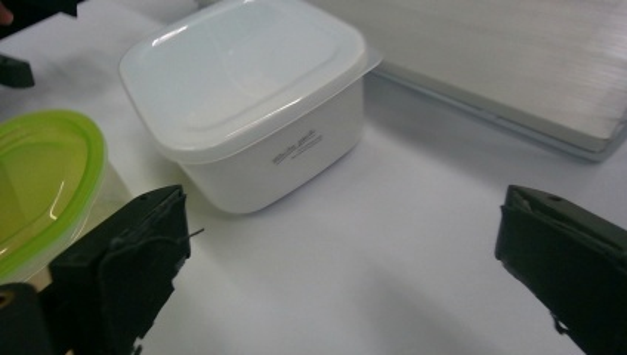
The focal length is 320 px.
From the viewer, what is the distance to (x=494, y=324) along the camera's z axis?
5.27 inches

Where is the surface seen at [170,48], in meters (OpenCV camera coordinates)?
(-0.082, -0.074, 0.184)

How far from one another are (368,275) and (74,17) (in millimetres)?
337

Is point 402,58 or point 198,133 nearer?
point 198,133

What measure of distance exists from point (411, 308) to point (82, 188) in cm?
14.9

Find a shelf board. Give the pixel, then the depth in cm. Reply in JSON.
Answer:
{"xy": [518, 67], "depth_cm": 19.8}

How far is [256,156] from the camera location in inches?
5.97

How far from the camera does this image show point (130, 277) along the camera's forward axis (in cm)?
6.2

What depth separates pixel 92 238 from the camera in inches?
2.42

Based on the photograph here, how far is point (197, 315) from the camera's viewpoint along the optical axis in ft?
0.515

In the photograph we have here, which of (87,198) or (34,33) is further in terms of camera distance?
(34,33)

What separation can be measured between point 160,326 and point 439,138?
0.184 metres

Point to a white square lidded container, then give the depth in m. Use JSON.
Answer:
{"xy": [252, 95], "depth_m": 0.151}

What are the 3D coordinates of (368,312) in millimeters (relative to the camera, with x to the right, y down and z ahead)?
(25, 61, 145)

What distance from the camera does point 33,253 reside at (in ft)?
0.382

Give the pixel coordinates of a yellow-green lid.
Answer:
(40, 173)

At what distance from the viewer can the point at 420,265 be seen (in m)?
0.154

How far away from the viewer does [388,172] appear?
7.40 inches

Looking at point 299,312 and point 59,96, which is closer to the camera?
point 299,312

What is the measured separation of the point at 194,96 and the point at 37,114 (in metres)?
0.086
